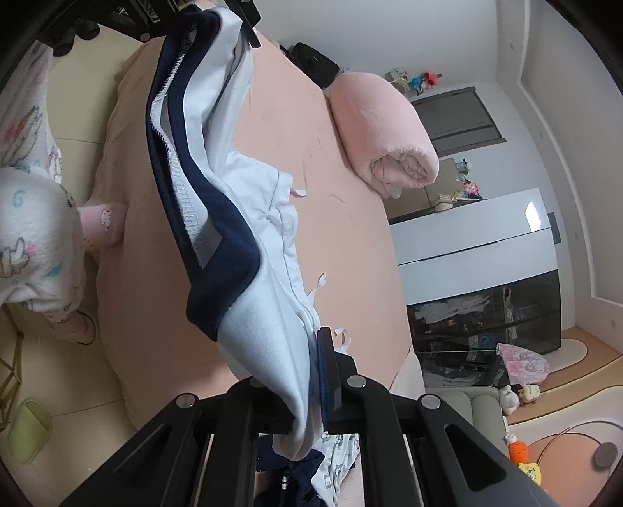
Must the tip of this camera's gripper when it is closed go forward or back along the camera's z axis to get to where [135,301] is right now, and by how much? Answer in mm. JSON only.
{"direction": "forward", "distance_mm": 79}

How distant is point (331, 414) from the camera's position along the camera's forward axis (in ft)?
0.222

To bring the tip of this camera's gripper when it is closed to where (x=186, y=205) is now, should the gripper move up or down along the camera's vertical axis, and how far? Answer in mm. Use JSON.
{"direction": "up", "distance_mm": 61}

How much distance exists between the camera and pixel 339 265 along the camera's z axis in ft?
2.176

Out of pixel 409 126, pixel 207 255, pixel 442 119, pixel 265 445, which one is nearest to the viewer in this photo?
pixel 207 255

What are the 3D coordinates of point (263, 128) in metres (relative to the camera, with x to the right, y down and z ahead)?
(-0.108, -0.331, 0.476)

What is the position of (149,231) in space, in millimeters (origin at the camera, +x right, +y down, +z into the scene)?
(-190, -48, 234)

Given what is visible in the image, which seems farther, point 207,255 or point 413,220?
point 413,220

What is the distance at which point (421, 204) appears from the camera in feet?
6.614

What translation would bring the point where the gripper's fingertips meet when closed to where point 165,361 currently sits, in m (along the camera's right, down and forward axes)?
(-0.163, 0.063, 0.090)

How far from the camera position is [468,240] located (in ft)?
5.781

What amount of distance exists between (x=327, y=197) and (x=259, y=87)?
387mm

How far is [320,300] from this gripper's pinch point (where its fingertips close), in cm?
40.5

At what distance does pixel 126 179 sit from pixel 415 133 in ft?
3.570

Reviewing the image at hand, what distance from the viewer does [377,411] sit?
63mm

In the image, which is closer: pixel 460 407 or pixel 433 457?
pixel 433 457

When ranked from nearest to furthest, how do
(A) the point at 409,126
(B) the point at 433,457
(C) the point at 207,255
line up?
(B) the point at 433,457 → (C) the point at 207,255 → (A) the point at 409,126

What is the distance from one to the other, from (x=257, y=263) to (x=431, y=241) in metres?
2.176

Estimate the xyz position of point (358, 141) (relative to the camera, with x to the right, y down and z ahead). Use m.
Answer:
(0.204, -0.561, 0.914)

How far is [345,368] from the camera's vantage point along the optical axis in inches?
3.52

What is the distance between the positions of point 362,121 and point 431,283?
158.5cm

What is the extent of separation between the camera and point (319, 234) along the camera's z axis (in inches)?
23.65

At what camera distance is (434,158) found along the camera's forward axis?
997mm

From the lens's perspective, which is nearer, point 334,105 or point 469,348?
point 334,105

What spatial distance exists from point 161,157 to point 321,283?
488 mm

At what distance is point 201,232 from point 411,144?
3.428 feet

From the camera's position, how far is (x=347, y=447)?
1.226 feet
